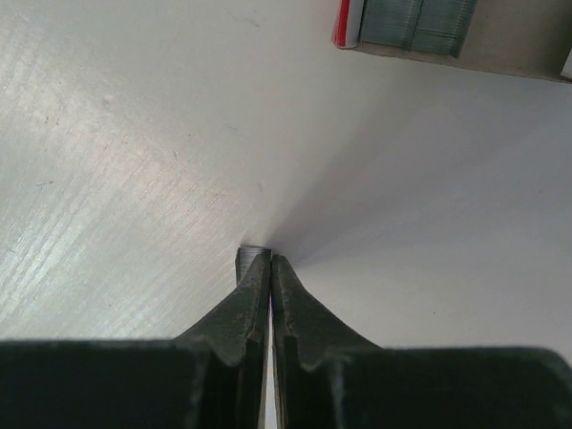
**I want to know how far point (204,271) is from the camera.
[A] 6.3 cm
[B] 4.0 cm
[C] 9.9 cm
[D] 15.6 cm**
D

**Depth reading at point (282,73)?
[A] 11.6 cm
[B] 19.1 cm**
A

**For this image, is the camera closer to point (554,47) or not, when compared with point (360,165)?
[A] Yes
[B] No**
A

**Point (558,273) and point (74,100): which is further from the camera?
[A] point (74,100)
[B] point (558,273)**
B

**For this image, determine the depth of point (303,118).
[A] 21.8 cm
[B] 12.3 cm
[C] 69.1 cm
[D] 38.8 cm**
B

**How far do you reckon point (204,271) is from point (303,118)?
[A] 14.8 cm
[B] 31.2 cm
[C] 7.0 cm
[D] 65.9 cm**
C

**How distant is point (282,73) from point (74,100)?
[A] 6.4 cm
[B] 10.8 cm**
A

